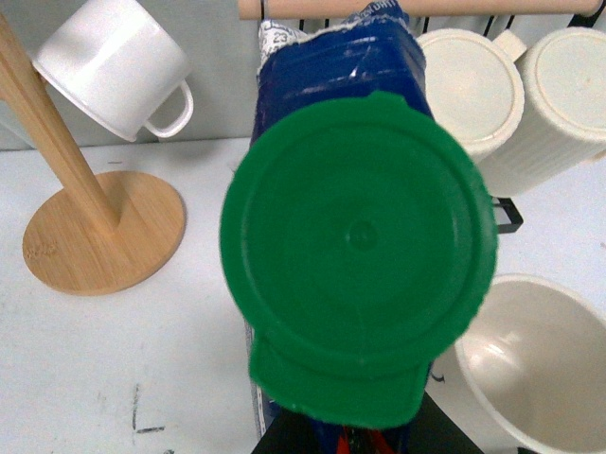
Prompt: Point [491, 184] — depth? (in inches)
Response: 10.8

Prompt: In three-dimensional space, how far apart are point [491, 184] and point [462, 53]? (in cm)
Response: 10.8

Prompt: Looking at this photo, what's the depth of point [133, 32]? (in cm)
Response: 20.8

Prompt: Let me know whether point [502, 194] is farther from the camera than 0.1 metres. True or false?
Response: true

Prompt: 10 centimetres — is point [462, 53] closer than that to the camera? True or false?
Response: false

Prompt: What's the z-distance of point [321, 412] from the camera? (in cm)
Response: 5.4

